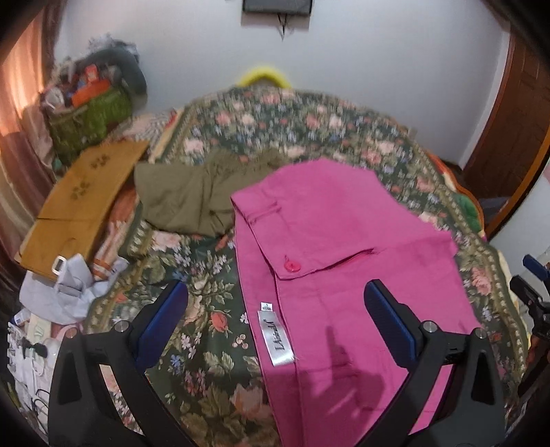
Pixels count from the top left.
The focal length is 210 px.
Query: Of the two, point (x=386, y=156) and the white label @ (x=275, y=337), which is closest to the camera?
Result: white label @ (x=275, y=337)
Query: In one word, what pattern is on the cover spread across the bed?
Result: Floral
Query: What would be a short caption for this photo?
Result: Pink garment on a bed
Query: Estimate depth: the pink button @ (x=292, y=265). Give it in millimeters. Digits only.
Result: 221
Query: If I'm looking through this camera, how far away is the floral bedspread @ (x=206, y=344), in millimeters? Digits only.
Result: 158
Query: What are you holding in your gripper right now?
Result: The gripper does not appear to be holding anything.
